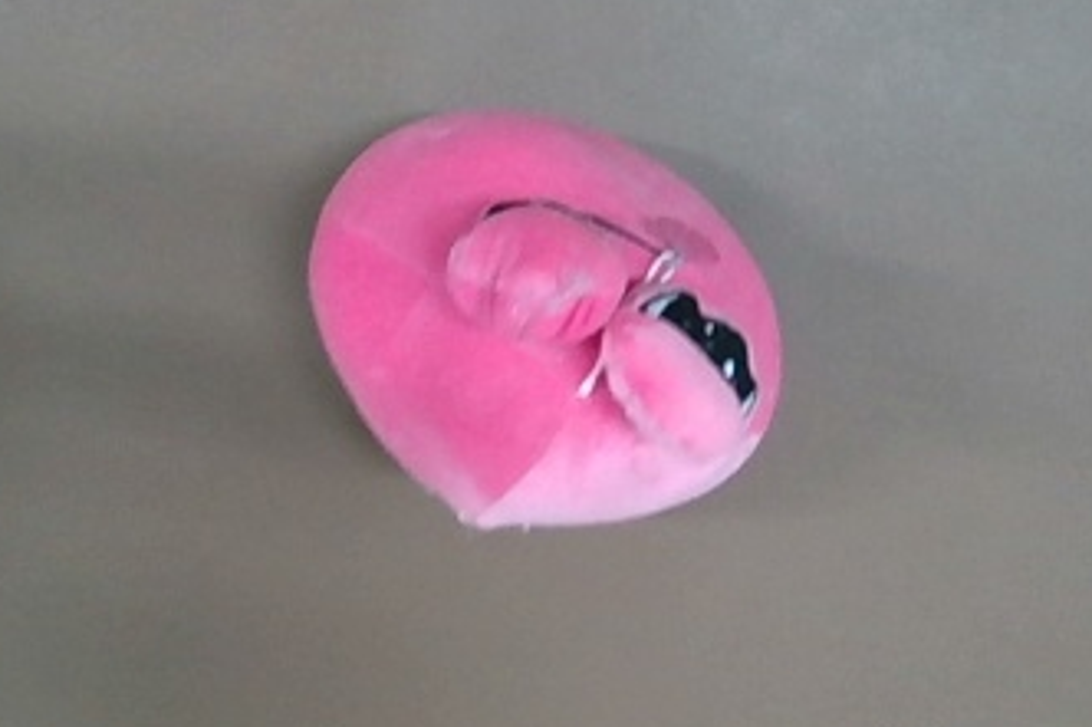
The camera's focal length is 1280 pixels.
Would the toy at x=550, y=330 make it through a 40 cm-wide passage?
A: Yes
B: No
A
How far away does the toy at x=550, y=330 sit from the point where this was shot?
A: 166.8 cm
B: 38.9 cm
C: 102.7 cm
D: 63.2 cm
B
